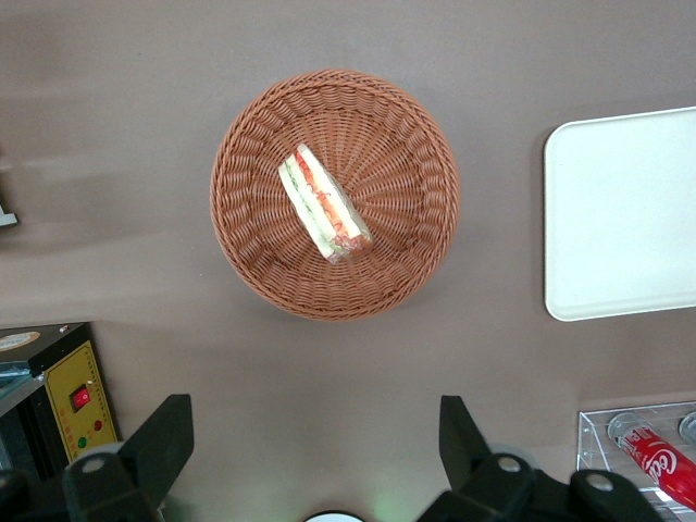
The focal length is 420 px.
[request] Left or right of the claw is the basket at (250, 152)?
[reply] Measured against the claw, the basket at (250, 152) lies left.
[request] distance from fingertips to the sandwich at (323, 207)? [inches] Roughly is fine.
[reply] Distance from the fingertips to the sandwich at (323, 207): 12 inches.
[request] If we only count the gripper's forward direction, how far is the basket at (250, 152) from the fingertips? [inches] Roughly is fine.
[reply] The remaining forward travel before the fingers are even with the basket at (250, 152) is 15 inches.
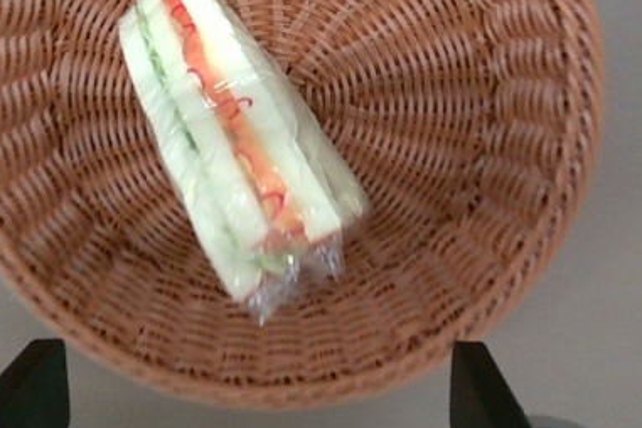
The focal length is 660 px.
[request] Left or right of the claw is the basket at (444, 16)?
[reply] Measured against the claw, the basket at (444, 16) lies right.
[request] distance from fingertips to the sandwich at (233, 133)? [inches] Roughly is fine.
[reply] Distance from the fingertips to the sandwich at (233, 133): 4 inches.
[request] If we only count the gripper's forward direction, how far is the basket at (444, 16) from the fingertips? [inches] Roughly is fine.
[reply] The remaining forward travel before the fingers are even with the basket at (444, 16) is 7 inches.
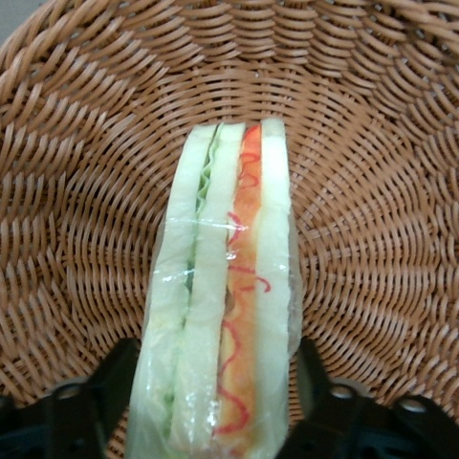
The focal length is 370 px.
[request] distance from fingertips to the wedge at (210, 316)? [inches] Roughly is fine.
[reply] Distance from the fingertips to the wedge at (210, 316): 2 inches.
